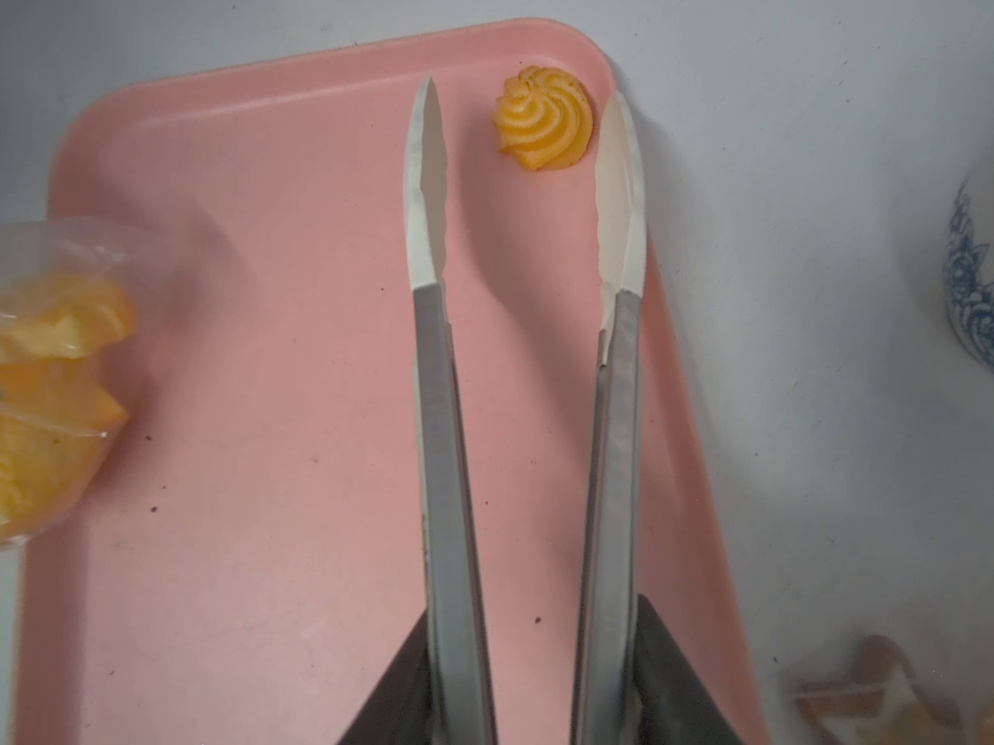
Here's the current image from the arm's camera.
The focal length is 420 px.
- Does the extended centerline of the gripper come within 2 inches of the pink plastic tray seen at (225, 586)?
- Nope
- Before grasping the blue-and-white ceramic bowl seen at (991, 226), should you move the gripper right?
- Yep
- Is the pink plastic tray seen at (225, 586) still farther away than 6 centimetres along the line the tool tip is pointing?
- Nope
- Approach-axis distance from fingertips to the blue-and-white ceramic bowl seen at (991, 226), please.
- 6.2 centimetres
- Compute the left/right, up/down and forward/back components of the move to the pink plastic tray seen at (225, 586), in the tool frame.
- Left 9.5 centimetres, down 3.0 centimetres, forward 3.3 centimetres
